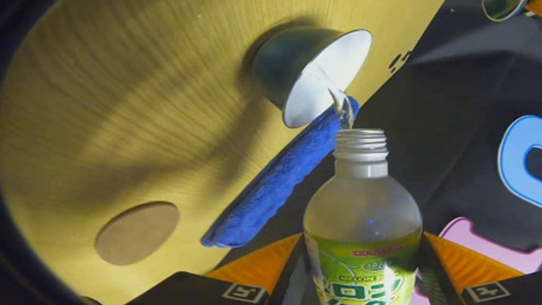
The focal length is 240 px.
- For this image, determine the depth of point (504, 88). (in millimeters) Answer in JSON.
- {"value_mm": 331}
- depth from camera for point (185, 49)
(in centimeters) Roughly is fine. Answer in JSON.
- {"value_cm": 10}
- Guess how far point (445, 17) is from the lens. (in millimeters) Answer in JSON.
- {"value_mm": 390}
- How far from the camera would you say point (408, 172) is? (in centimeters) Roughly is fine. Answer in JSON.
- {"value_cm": 40}
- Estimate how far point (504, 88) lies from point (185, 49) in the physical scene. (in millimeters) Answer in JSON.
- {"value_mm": 645}
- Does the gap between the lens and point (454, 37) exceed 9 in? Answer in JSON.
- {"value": true}
